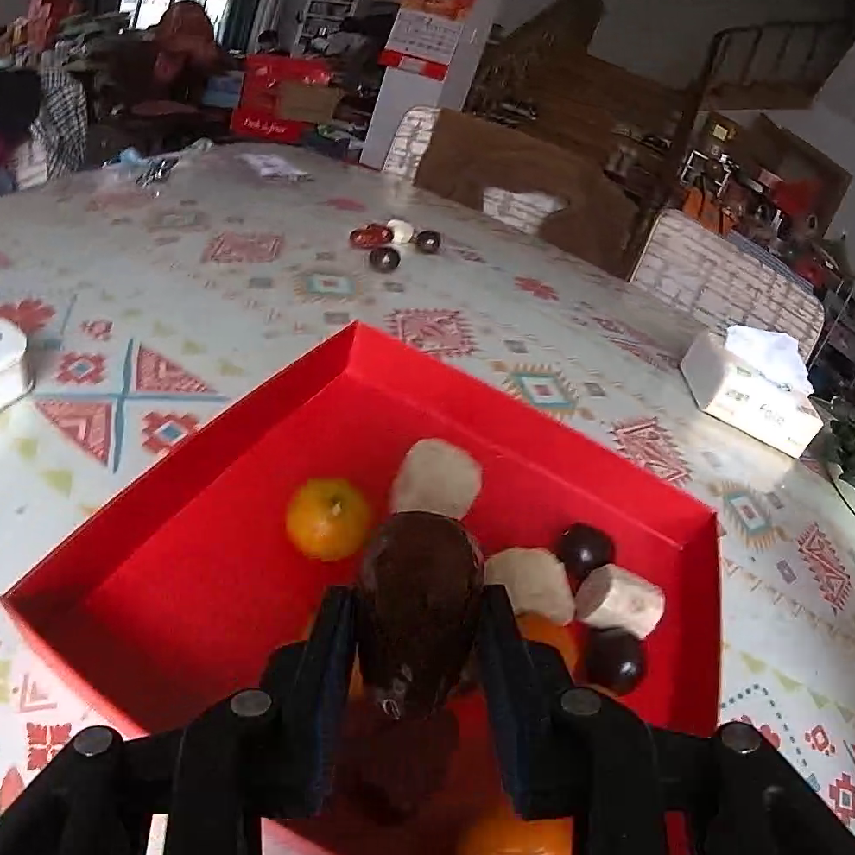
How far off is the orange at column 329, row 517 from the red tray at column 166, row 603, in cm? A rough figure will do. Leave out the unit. 7
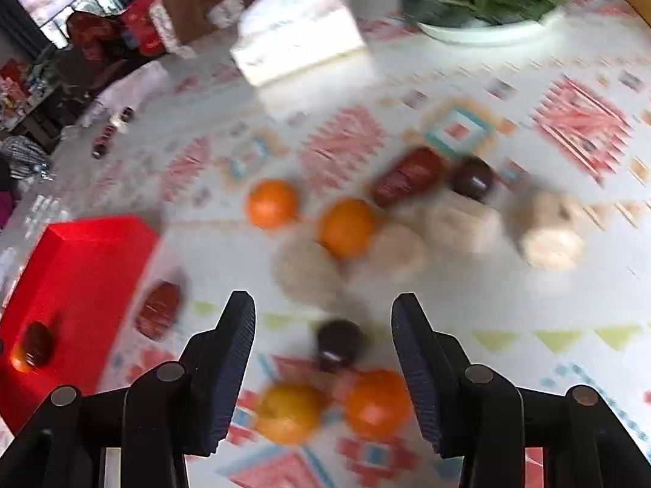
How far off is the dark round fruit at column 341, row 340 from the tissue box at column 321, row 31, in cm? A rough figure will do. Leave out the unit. 32
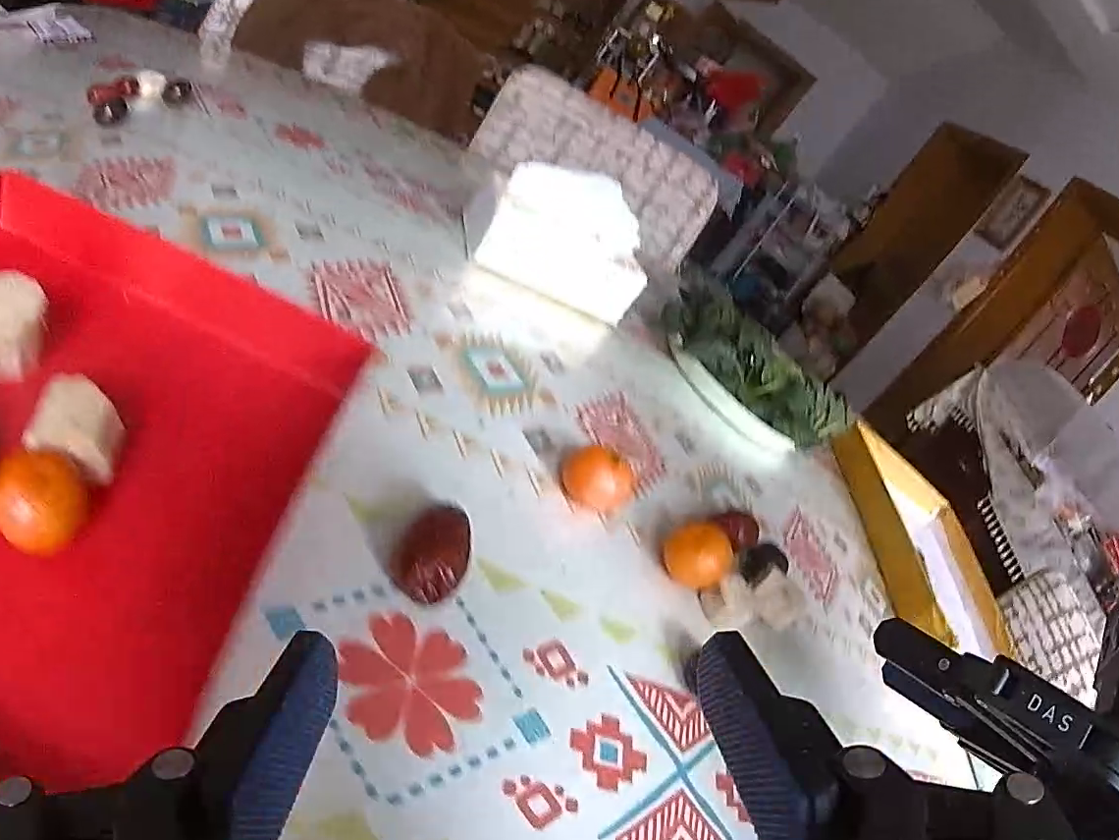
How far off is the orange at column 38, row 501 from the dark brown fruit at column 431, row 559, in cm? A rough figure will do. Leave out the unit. 14
